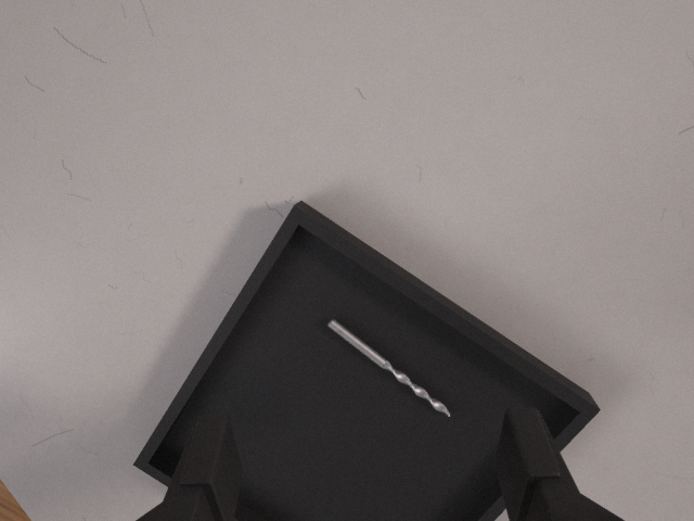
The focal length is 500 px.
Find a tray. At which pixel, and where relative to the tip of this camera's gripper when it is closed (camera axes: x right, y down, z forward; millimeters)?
[349, 407], offset (-4, 7, 52)

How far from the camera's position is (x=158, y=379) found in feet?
0.625

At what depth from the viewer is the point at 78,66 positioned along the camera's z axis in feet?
0.538

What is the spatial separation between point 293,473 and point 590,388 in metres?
0.111

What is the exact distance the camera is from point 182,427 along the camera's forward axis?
19.1 cm

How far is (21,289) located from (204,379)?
7.7 cm

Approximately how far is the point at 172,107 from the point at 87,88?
3.0cm

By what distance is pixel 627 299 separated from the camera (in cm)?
16.1

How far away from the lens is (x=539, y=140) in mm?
152

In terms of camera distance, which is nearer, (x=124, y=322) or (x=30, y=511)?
(x=124, y=322)

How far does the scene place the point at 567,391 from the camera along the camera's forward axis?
0.525 ft

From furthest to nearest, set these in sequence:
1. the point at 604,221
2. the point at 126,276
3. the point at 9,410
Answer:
the point at 9,410, the point at 126,276, the point at 604,221

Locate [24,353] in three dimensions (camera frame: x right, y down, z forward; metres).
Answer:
(-0.125, 0.036, 0.195)

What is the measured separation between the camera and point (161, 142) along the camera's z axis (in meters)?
0.167

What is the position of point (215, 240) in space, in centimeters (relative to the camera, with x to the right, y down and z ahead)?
(-4.5, -0.7, 17.3)

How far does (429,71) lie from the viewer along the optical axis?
0.151 metres

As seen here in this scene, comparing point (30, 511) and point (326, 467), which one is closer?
point (326, 467)

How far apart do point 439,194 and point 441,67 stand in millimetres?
38
